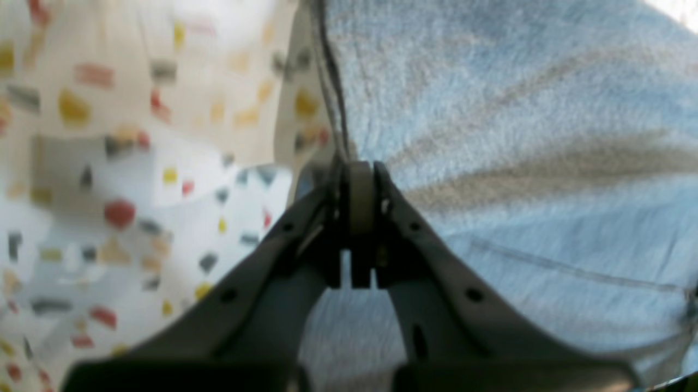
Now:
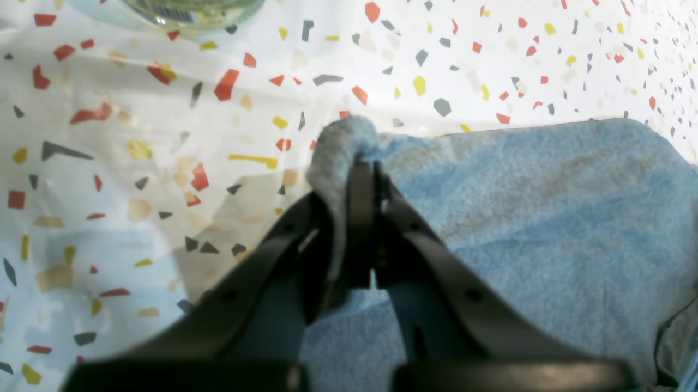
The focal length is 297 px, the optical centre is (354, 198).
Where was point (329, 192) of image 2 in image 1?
moved
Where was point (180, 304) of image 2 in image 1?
[274, 57]
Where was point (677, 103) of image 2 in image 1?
out of view
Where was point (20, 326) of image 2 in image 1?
[86, 32]
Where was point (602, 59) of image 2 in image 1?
out of view
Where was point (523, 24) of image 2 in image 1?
out of view
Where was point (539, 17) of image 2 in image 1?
out of view
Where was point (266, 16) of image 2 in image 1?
out of view
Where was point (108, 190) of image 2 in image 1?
out of view
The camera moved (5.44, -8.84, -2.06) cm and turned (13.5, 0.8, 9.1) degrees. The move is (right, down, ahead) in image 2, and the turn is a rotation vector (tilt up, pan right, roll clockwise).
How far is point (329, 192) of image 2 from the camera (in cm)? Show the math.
Same point in image 1: it moved, so can't triangulate
Estimated depth ≈ 10.2 cm
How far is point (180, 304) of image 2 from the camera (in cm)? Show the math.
Same point in image 1: (274, 57)
Lens distortion: small
Corrected for the turn = (274, 57) rotated by (-13.5, -0.8, -9.1) degrees = (261, 148)
Shift in y = 148 − 304 = -156 px
Pixels from centre = 148 − 198 = -50 px
Depth = (focal length × move down − pixels from centre × move ahead) / shift = (297 × (-8.84) − (-50) × (-2.06)) / (-156) = (-2625.48 − 103) / (-156) = -2728.48 / (-156) = 17.5 cm
